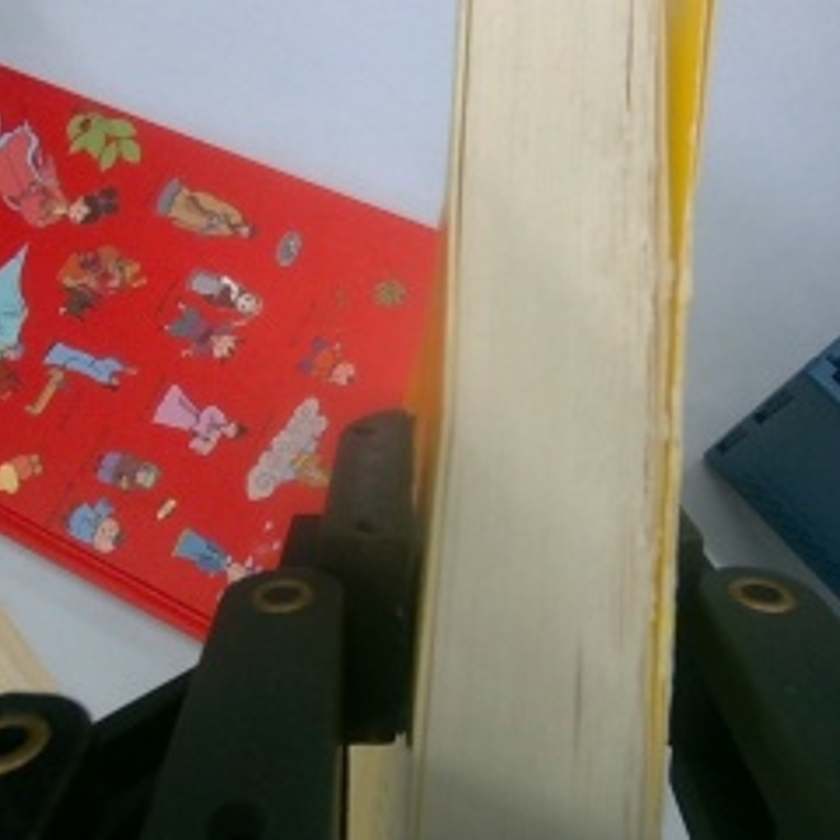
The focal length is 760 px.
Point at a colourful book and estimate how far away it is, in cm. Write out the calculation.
Position in the image: (110, 323)
Edge pixels: (4, 530), (211, 144)
Apparent size = √((211 − 4)² + (530 − 144)²) = 438 px
Physical size ≈ 17.2 cm
Distance = focal length × physical size ÷ apparent size = 760 × 17.2 ÷ 438 = 29.8 cm
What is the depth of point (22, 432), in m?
0.287
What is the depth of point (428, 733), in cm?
6.6
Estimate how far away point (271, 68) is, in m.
0.334
